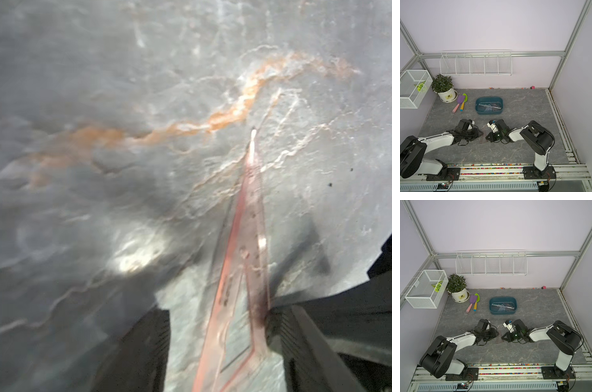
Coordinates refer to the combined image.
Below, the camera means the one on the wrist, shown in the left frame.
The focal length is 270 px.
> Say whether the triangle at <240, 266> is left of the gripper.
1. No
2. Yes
1.
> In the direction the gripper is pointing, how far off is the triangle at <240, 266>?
1.1 inches
